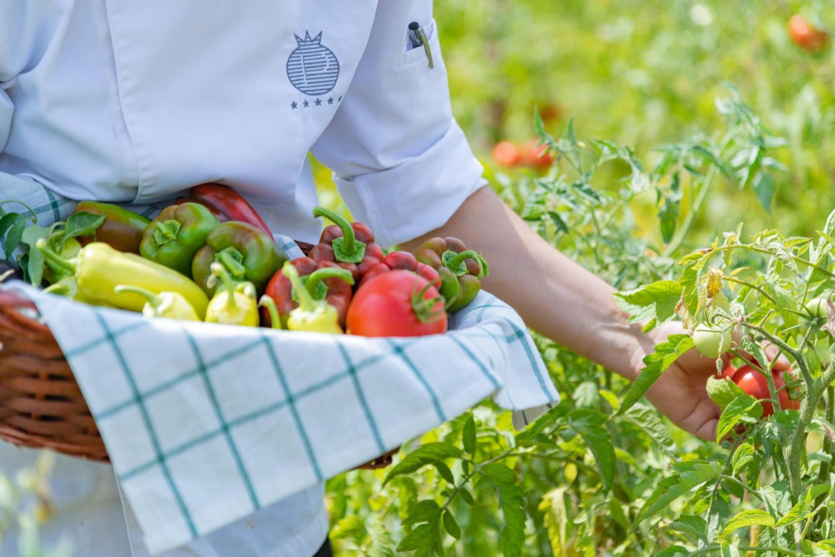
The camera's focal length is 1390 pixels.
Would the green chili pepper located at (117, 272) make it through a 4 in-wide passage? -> Yes.
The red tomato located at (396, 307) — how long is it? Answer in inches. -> 2.8 in.
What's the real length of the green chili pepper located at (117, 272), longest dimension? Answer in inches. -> 5.4 in.
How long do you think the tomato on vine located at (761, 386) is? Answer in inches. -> 3.1 in.
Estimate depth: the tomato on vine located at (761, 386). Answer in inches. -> 52.3 in.
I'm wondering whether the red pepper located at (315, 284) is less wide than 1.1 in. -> No.
